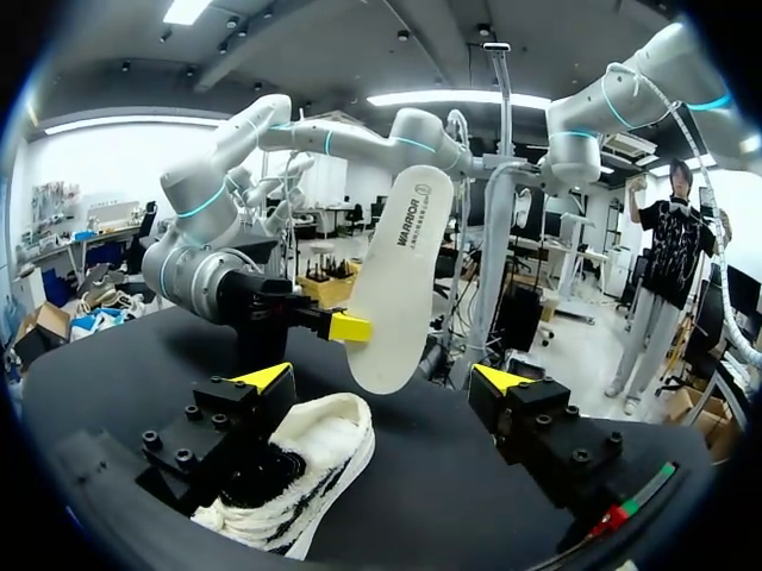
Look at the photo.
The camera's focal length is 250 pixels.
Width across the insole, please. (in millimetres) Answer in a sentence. Width-wise, the insole comes in at 76 millimetres.
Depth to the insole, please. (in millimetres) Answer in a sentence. From where the picture was taken, the insole is about 249 millimetres away.
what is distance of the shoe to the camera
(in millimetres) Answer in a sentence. The camera is separated from the shoe by 104 millimetres.
